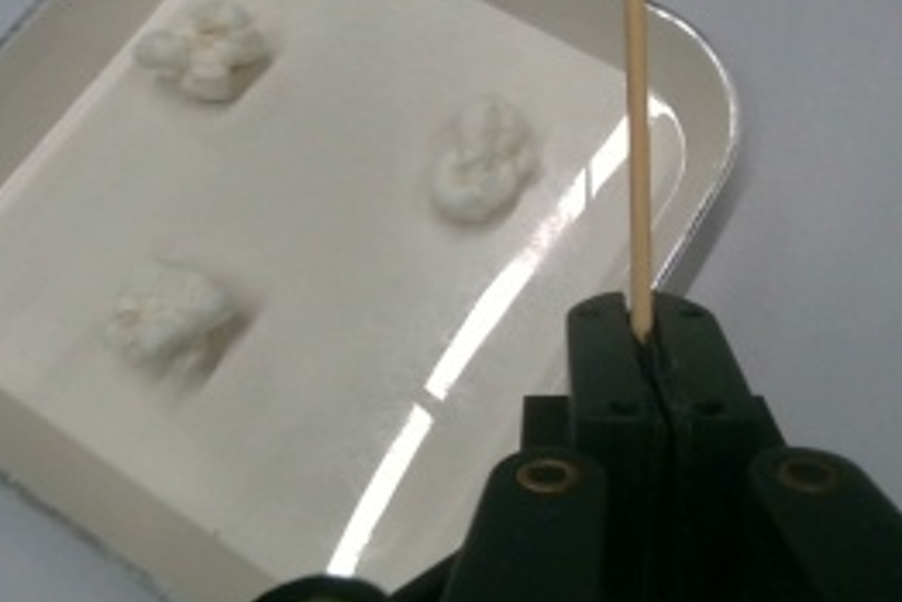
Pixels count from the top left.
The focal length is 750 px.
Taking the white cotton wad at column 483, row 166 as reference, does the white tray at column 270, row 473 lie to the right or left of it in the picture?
Left.

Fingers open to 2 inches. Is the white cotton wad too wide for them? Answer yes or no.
No.

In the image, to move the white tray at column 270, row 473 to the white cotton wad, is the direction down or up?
Up.

